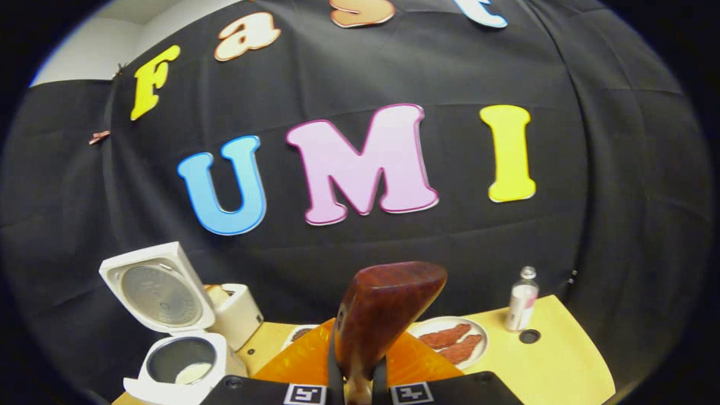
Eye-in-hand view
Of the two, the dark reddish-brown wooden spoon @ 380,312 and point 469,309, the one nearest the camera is the dark reddish-brown wooden spoon @ 380,312.
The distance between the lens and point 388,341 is 7 centimeters.
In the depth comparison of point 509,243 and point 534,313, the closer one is point 534,313.
